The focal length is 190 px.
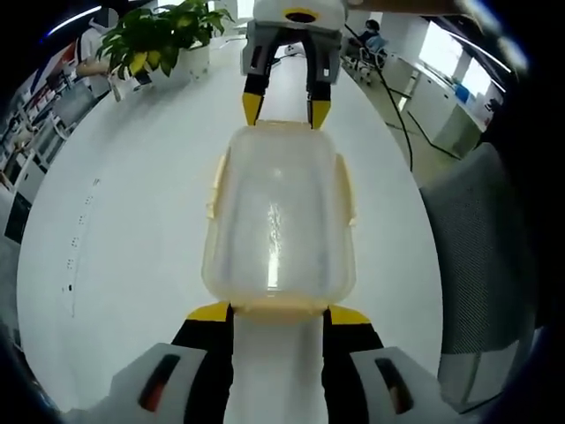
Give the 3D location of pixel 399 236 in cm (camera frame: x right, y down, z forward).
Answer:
(16.2, 2.5, 21.6)

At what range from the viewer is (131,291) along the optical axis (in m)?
0.164

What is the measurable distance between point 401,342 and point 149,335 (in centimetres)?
29.9

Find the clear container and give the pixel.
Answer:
[279, 221]

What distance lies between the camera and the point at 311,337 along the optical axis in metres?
0.161

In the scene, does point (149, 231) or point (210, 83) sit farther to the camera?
point (210, 83)

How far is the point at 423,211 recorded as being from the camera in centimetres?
23.8

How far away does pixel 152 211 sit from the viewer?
213 millimetres

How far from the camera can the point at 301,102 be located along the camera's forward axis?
34.7 centimetres

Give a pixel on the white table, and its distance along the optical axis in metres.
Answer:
(132, 230), 0.199 metres

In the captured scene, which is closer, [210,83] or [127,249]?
[127,249]

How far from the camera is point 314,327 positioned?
166 millimetres

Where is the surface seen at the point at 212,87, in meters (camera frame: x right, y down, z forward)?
(-0.179, -0.345, 0.380)

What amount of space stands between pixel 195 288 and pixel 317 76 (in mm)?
256

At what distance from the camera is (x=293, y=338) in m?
0.160

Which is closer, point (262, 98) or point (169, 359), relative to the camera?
point (169, 359)

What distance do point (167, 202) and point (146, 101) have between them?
1.457 ft

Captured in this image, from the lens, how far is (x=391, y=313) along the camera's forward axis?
0.171 meters

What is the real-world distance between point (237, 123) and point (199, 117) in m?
0.091
